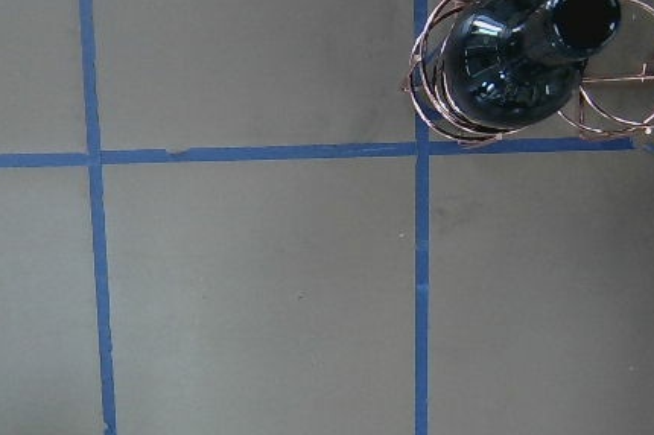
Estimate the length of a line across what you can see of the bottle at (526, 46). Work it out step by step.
Physical size: about 6.7 cm
Edges: (467, 6), (579, 83)
Size in pixels = sqrt((579 - 467)^2 + (83 - 6)^2) = 136 px
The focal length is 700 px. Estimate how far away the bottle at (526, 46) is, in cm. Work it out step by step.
Depth = focal length * physical size / size in pixels = 700 * 6.7 / 136 = 34.5 cm
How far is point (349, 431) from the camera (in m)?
0.551
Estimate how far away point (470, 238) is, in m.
0.527
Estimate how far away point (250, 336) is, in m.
0.543
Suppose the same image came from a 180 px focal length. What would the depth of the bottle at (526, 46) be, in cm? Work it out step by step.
Depth = focal length * physical size / size in pixels = 180 * 6.7 / 136 = 8.9 cm
